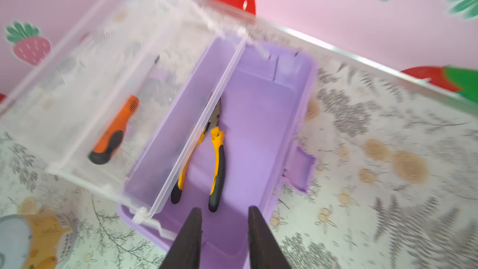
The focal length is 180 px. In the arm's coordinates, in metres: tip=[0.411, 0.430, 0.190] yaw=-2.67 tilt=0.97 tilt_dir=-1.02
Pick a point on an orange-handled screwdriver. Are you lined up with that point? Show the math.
Orange-handled screwdriver: at (113, 127)
Where the gripper would land if lowered straight down: (236, 219)
Offset right in the picture: about -0.134 m
Offset up in the picture: about 0.089 m
Picture right, in the arm's axes = (cos(yaw), sin(yaw)) = (cos(-2.67), sin(-2.67)) = (-0.891, -0.454)
Picture up, in the arm's axes = (-sin(yaw), cos(yaw)) = (0.454, -0.891)
Move = offset right * picture right + offset up * picture up = -0.134 * (-0.891, -0.454) + 0.089 * (0.454, -0.891) = (0.160, -0.018) m
Goal = tip + move = (0.411, 0.430) + (0.160, -0.018) = (0.571, 0.412) m
Length of the move = sqrt(0.160^2 + (-0.018)^2) = 0.161 m
Lined up (within 0.02 m)? 0.161 >= 0.02, so no
